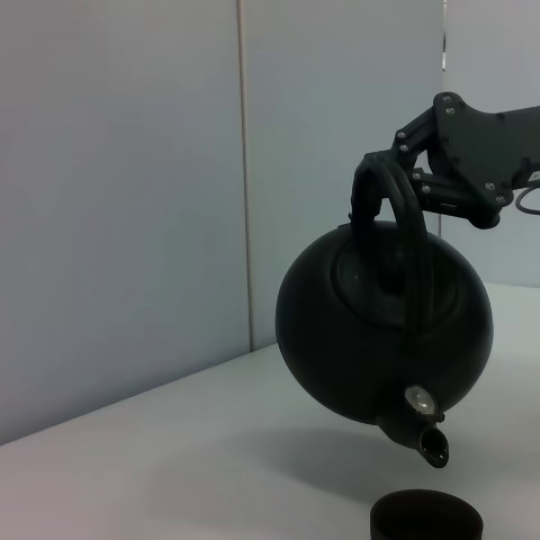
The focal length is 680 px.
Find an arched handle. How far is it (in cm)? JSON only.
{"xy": [408, 230], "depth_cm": 33.1}
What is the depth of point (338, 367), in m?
0.352
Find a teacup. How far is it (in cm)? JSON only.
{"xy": [425, 519], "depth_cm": 33.8}
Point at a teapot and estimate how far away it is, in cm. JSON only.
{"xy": [377, 338], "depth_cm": 34.5}
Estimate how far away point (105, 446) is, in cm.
47.1
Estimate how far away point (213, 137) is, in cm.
59.6
